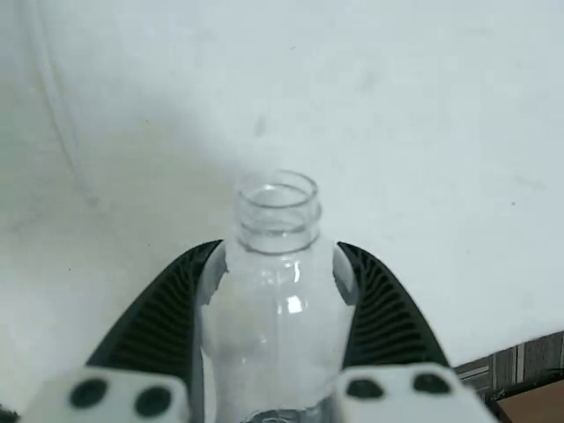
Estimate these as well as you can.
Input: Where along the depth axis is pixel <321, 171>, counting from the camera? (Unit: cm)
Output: roughly 15.4 cm
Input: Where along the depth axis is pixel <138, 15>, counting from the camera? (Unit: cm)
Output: roughly 12.9 cm
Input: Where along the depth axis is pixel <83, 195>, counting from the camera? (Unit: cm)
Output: roughly 14.4 cm
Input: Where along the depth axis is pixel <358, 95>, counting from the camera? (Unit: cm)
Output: roughly 14.6 cm
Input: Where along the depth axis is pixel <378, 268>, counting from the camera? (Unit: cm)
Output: roughly 11.3 cm
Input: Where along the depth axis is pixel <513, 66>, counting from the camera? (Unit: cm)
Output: roughly 15.1 cm
